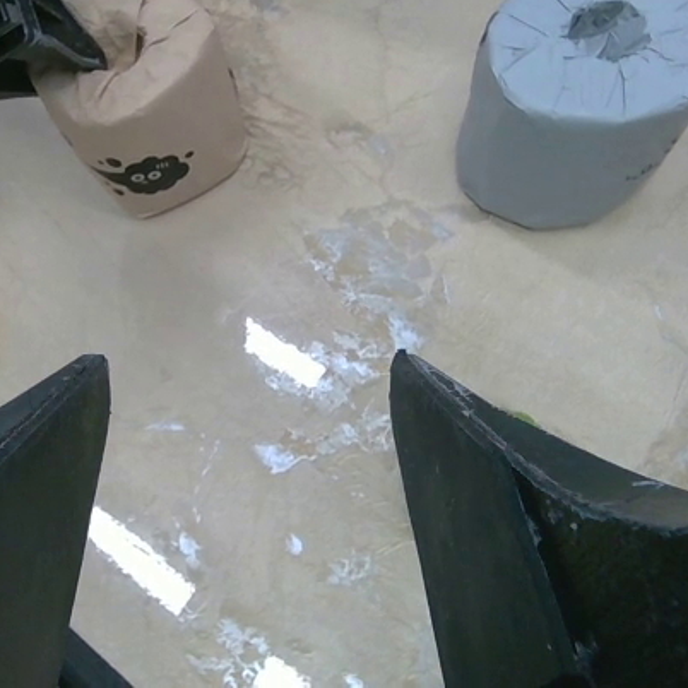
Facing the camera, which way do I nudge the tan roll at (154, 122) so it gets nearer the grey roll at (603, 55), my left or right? left
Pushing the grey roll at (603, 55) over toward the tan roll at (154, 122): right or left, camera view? left
